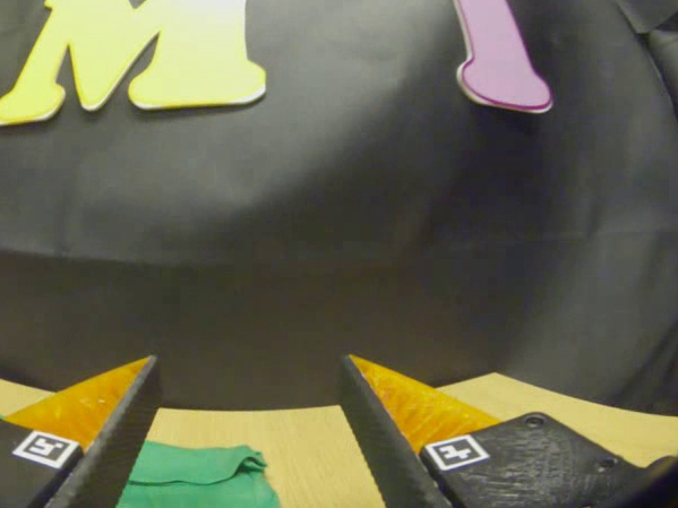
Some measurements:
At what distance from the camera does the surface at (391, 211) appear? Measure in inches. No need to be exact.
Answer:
Approximately 14 inches.
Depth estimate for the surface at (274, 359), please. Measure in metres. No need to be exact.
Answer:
It's 0.35 metres away.
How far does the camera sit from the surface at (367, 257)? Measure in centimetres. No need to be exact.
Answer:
35 centimetres from the camera.
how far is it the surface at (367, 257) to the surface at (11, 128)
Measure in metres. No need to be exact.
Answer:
I'd say 0.43 metres.
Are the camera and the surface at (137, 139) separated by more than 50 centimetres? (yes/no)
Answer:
No
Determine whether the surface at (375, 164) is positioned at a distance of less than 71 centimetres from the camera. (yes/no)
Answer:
Yes
